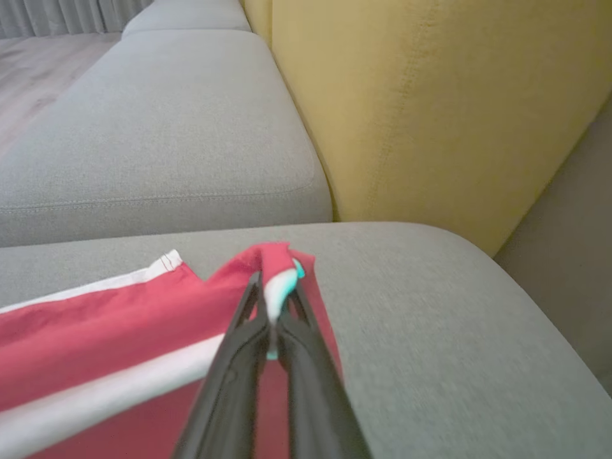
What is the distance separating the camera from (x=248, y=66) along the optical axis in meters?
0.85

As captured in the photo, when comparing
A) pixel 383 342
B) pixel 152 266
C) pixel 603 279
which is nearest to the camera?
pixel 383 342

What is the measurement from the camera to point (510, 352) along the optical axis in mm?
267

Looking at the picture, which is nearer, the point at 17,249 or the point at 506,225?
the point at 17,249

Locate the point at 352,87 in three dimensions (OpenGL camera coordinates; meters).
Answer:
(0.064, 0.199, -0.470)

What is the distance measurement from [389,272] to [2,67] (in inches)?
112.39

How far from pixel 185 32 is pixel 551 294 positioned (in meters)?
1.29

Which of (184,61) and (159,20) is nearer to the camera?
(184,61)

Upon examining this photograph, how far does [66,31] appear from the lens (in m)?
2.62

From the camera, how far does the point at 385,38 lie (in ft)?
1.28

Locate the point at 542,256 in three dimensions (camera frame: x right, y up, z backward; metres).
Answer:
(0.391, -0.046, -0.556)

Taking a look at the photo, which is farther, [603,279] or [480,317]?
[603,279]

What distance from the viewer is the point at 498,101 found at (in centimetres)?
39.5

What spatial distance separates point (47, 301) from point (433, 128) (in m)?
0.44

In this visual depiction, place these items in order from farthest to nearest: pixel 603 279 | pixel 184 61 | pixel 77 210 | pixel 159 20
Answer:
pixel 159 20
pixel 184 61
pixel 603 279
pixel 77 210

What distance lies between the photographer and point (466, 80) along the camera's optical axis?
14.70 inches

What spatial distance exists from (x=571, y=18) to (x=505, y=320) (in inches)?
12.51

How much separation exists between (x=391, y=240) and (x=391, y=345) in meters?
0.14

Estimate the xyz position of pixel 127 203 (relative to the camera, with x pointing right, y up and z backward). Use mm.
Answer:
(-254, 38, -427)

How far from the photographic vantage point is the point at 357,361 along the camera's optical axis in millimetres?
234

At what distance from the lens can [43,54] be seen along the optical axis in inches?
84.24

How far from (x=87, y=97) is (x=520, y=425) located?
823 mm

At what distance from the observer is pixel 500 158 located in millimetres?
451
